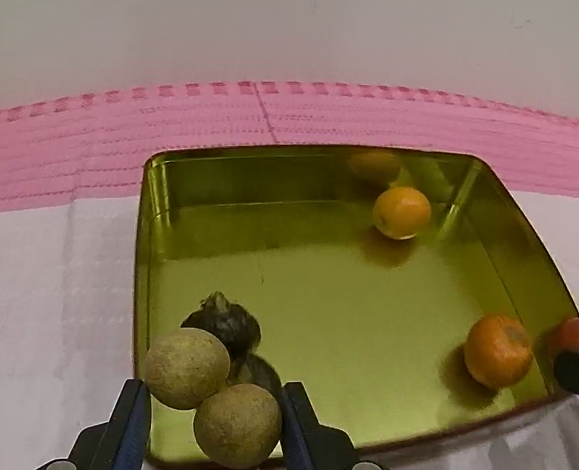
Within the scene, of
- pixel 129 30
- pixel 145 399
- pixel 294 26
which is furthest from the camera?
pixel 294 26

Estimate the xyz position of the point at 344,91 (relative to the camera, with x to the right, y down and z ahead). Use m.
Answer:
(0.060, -0.147, 0.410)

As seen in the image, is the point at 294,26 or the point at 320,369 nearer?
the point at 320,369

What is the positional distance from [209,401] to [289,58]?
36.3 centimetres

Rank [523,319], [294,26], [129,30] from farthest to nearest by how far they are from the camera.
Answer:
[294,26], [129,30], [523,319]

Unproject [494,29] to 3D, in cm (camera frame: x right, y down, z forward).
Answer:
(24.6, -24.1, 40.2)

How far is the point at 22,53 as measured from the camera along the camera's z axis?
31.0 cm

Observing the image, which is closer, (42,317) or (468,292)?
(42,317)

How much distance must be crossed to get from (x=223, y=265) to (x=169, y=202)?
0.183ft

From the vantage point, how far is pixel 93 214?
257 millimetres

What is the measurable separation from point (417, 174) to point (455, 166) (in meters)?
0.031

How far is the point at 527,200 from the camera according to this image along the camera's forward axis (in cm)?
34.6

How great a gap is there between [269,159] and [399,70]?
256mm

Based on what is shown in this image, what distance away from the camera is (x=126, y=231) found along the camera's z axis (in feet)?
0.823

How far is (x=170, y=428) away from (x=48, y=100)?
34.1 centimetres

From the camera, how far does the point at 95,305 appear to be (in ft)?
0.694

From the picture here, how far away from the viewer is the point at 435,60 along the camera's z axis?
421mm

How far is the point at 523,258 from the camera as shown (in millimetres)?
246

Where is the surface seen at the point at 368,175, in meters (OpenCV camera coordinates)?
(0.054, -0.041, 0.279)

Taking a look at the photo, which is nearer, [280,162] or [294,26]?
[280,162]

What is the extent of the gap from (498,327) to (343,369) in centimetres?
8.9

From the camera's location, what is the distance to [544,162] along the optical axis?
40.2cm

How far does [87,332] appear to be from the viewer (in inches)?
7.85
